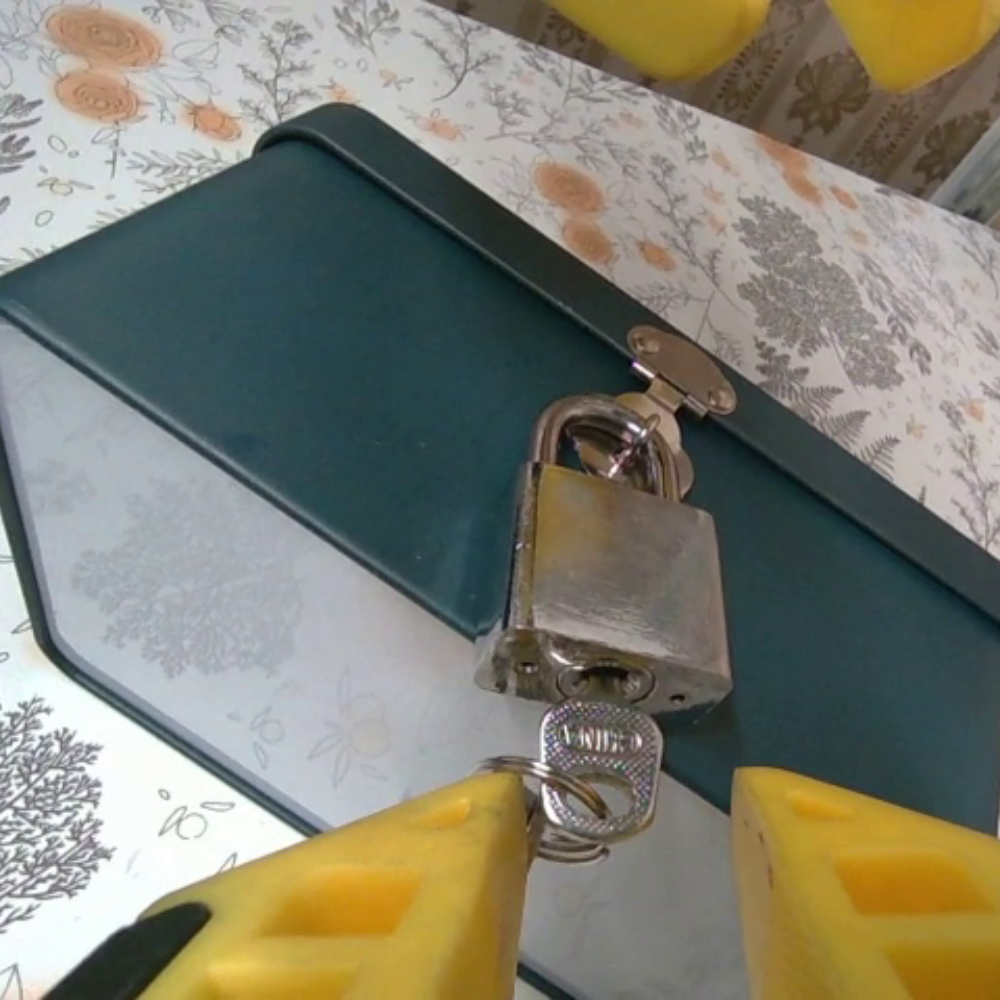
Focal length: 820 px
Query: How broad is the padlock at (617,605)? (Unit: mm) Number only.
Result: 27
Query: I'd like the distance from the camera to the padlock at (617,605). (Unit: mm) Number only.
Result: 95
